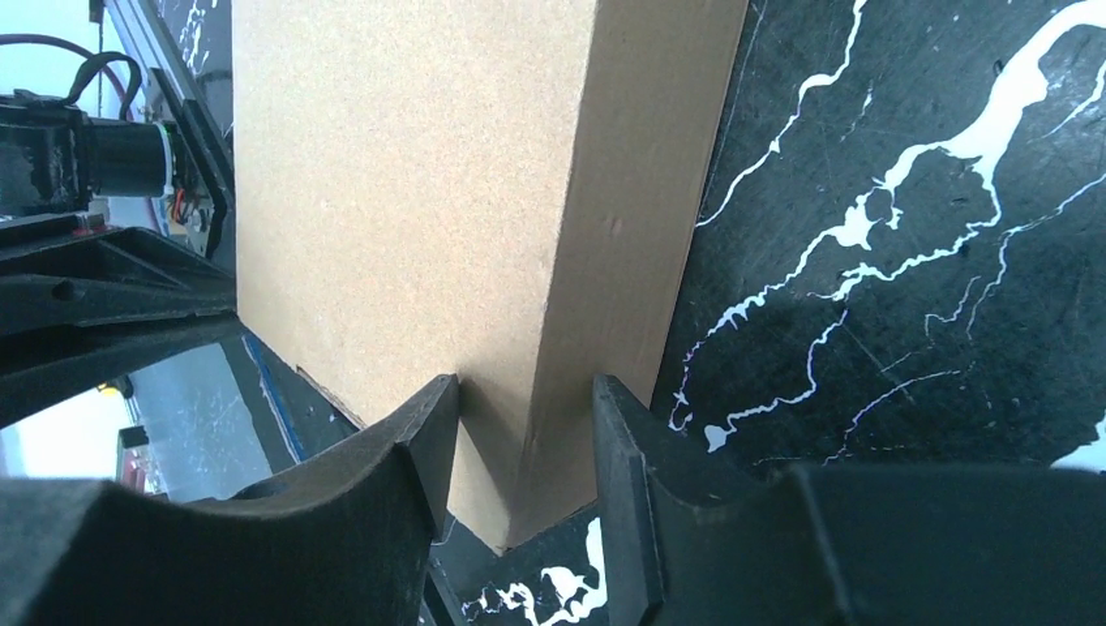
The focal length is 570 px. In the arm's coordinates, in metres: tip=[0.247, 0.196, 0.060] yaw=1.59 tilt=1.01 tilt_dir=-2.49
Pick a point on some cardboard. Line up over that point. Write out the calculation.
Cardboard: pixel (474, 136)
Spot straight below the gripper: (524, 385)
Gap right in the image ≈ -0.002 m
Gap up in the image ≈ 0.062 m
Image right, in the arm's axes = (cos(yaw), sin(yaw)) = (cos(1.59), sin(1.59)) = (-0.019, 1.000)
Image up, in the arm's axes = (-sin(yaw), cos(yaw)) = (-1.000, -0.019)
Move = gap right * image right + gap up * image up = -0.002 * (-0.019, 1.000) + 0.062 * (-1.000, -0.019) = (-0.062, -0.003) m
Target = tip + move = (0.247, 0.196) + (-0.062, -0.003) = (0.185, 0.193) m
Length of the move = sqrt((-0.062)^2 + (-0.003)^2) = 0.062 m
Lined up to begin with (within 0.02 m)? 0.062 >= 0.02, so no
